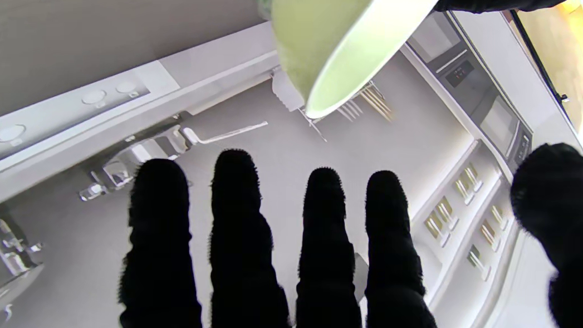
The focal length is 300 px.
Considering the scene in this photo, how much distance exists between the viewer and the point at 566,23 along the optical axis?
8.346 feet

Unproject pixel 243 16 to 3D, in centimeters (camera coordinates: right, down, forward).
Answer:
(-8.0, -24.8, 51.5)

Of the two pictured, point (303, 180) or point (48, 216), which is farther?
point (303, 180)

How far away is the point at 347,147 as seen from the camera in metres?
0.568

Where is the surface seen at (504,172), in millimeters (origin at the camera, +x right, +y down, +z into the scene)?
(568, 24, 785)

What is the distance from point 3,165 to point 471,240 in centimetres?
80.7

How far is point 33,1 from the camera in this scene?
0.842ft

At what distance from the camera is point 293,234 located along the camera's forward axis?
18.47 inches

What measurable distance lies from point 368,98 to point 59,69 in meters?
0.515

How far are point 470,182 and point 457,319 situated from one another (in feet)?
1.023

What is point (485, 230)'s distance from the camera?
26.85 inches

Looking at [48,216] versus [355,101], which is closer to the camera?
[48,216]

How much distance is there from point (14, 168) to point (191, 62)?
273 mm

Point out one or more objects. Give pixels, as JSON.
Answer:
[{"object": "funnel", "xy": [340, 29]}]

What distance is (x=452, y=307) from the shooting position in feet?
1.876

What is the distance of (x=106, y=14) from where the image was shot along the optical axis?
1.049ft

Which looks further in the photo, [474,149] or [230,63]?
[474,149]

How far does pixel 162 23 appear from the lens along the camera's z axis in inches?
15.67
